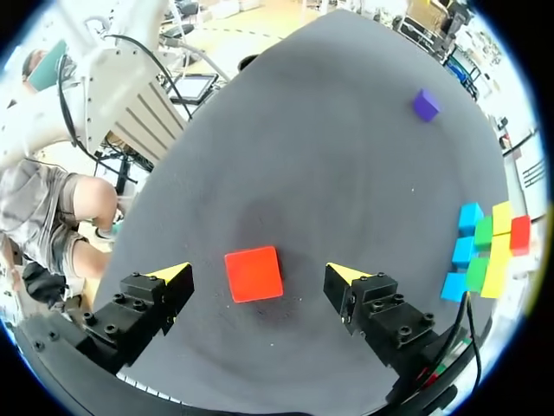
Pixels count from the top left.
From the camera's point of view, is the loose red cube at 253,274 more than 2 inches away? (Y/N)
Y
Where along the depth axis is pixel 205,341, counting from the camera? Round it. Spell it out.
four inches
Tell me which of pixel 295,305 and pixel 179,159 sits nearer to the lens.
pixel 295,305
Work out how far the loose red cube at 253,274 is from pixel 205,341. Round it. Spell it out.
four inches
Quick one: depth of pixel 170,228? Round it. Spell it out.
five inches
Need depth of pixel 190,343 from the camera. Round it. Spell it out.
four inches
